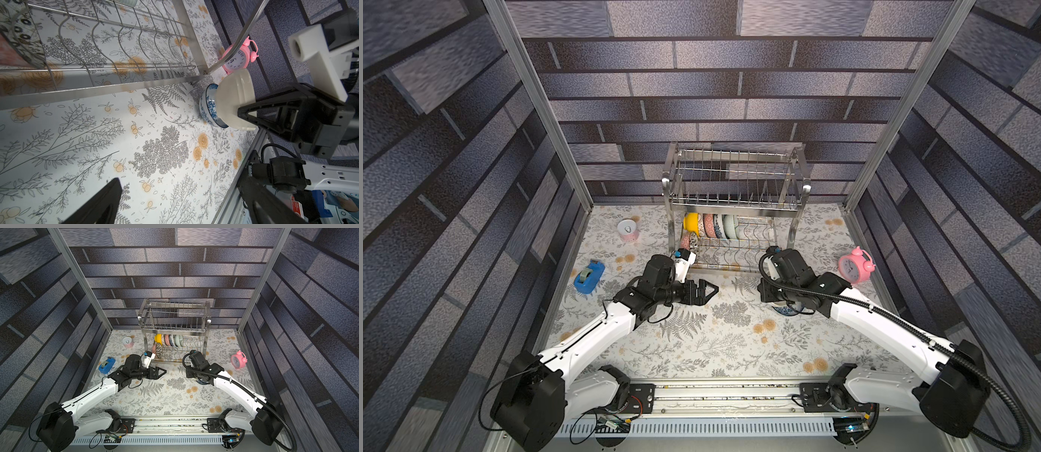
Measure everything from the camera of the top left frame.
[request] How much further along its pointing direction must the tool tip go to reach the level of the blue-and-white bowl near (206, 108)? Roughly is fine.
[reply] about 21 cm
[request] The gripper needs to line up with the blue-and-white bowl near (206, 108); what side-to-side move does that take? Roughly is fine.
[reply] 6 cm right
